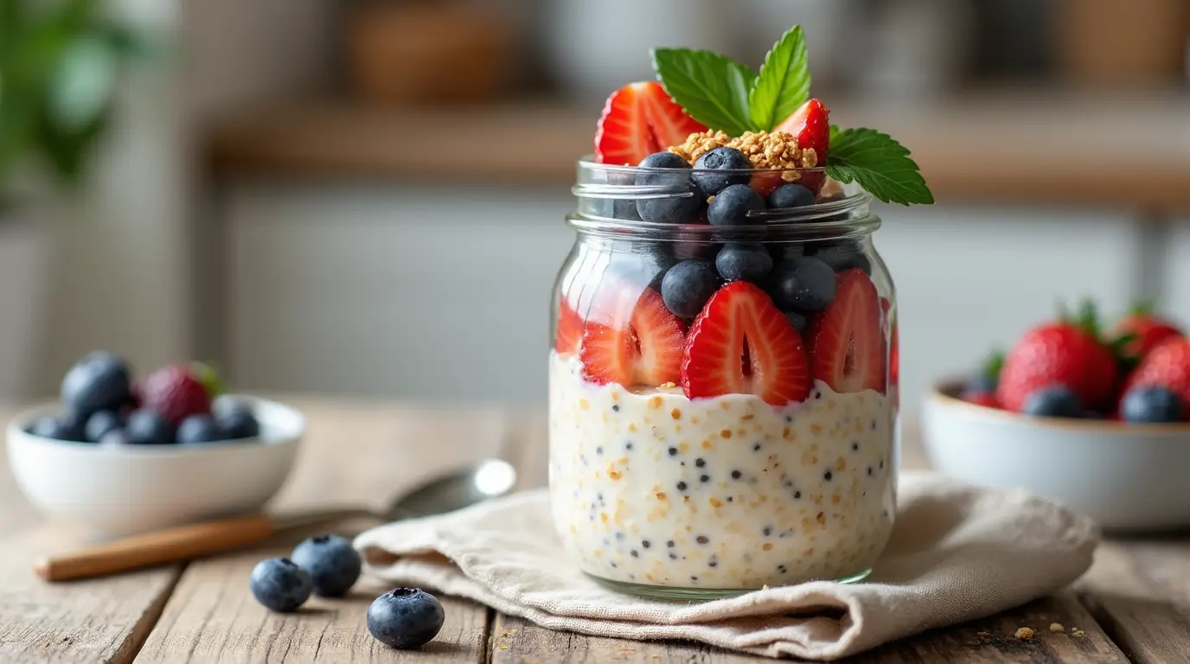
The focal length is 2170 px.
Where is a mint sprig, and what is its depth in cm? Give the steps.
Position in the image: (876, 166)
Edge pixels: (831, 139), (933, 199)
Size in pixels = sqrt((933 - 831)**2 + (199 - 139)**2) = 118 px
Real size ~ 3.1 cm
Depth = focal length * real size / size in pixels = 2170 * 3.1 / 118 = 57.0 cm
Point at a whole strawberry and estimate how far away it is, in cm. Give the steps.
Position in the image: (1060, 362)
Edge pixels: (1000, 379), (1114, 348)
Size in pixels = sqrt((1114 - 1000)**2 + (379 - 348)**2) = 118 px
Real size ~ 3.7 cm
Depth = focal length * real size / size in pixels = 2170 * 3.7 / 118 = 68.0 cm
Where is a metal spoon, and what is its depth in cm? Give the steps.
Position in the image: (265, 524)
Edge pixels: (37, 574), (515, 477)
Size in pixels = sqrt((515 - 37)**2 + (574 - 477)**2) = 488 px
Real size ~ 14.5 cm
Depth = focal length * real size / size in pixels = 2170 * 14.5 / 488 = 64.5 cm
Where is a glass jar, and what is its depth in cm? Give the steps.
Position in the image: (720, 387)
Edge pixels: (706, 173), (738, 590)
Size in pixels = sqrt((738 - 706)**2 + (590 - 173)**2) = 418 px
Real size ~ 10.9 cm
Depth = focal length * real size / size in pixels = 2170 * 10.9 / 418 = 56.6 cm
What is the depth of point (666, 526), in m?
0.566
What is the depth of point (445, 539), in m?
0.605
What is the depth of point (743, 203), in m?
0.550
